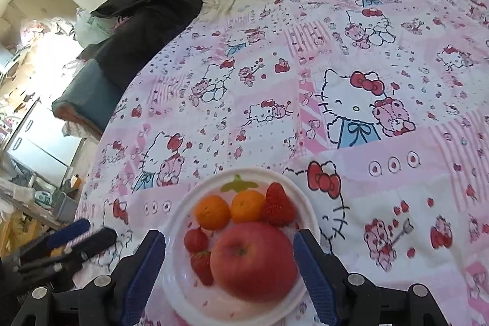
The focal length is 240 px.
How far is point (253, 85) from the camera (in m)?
0.388
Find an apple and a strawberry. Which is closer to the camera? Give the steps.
Apple: pixel (254, 266), depth ≈ 18.6 cm
Strawberry: pixel (279, 211), depth ≈ 23.0 cm
Depths: 18.6 < 23.0
Answer: apple
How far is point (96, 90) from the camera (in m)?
0.535
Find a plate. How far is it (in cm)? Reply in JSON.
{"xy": [207, 308], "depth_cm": 24.0}
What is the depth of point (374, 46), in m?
0.281
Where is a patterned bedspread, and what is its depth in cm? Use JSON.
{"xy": [396, 84], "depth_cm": 23.4}
